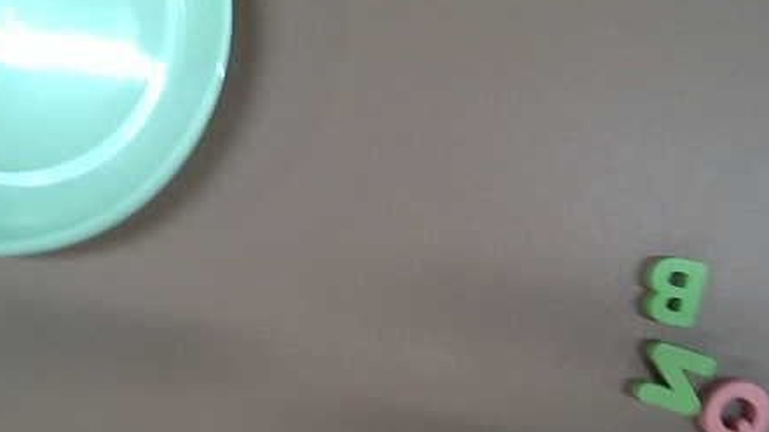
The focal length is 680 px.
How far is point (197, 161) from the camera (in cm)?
30.1
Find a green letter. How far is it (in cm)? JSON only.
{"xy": [675, 279], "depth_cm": 31.9}
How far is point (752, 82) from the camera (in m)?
0.310
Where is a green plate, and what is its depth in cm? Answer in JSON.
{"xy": [21, 13], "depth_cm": 28.6}
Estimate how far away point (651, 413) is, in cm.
32.9
